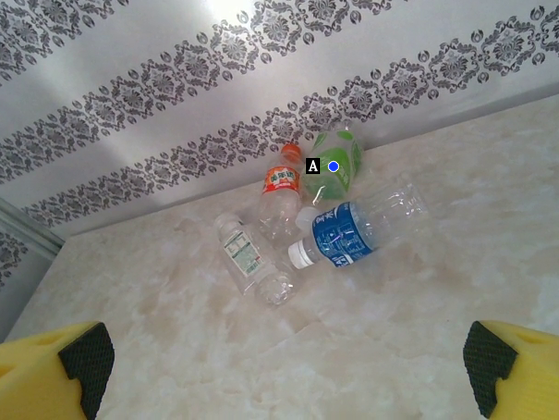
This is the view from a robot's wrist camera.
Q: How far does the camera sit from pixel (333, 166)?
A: It's roughly 45.4 centimetres from the lens.
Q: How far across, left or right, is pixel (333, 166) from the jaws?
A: Roughly 5.8 centimetres to the right.
